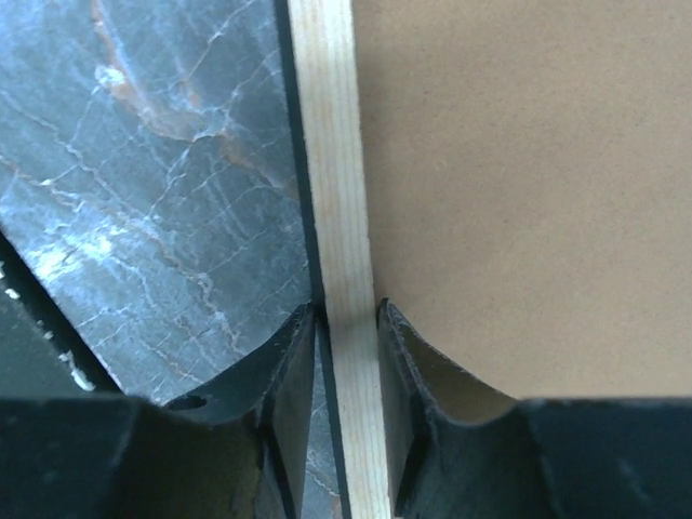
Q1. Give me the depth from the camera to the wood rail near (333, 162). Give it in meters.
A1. 0.122 m

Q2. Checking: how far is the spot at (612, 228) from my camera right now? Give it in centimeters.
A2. 16.6 cm

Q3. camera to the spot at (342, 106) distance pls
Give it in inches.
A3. 4.6 in

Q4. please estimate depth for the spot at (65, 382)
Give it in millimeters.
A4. 139 mm

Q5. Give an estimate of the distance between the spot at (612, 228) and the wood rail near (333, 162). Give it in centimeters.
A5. 11.0 cm

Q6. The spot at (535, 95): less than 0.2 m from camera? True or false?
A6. true

